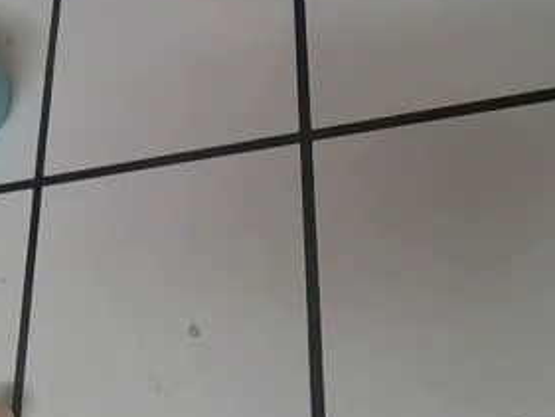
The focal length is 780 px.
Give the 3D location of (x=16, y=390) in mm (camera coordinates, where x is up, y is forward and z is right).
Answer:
(-59, 248, -85)

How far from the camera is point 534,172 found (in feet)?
0.725

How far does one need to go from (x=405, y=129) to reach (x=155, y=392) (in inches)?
4.26

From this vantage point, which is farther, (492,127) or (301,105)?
(301,105)

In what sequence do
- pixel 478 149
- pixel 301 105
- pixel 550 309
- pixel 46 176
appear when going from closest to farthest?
pixel 550 309 < pixel 478 149 < pixel 301 105 < pixel 46 176

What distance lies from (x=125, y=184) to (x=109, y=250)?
0.076ft

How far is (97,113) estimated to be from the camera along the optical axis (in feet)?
0.906

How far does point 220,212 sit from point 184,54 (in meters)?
0.063

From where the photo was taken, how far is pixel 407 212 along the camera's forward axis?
228mm

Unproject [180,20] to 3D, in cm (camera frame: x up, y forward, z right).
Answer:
(6.8, 27.9, -3.5)

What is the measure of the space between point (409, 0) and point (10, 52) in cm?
15.6

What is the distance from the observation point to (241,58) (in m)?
0.265

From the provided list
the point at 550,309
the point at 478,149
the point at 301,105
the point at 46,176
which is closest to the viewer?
the point at 550,309

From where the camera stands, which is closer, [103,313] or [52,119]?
[103,313]

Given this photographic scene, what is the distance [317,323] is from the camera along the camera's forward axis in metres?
0.225

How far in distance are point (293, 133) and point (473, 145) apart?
2.13 inches

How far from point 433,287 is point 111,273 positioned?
0.333ft

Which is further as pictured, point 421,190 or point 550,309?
point 421,190

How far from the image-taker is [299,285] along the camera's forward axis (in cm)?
23.1

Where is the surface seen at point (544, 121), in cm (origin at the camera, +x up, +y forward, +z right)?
(2.4, 22.5, 7.3)

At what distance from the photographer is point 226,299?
0.236 m

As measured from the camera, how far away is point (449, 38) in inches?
9.55

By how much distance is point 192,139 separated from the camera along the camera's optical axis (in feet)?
0.852
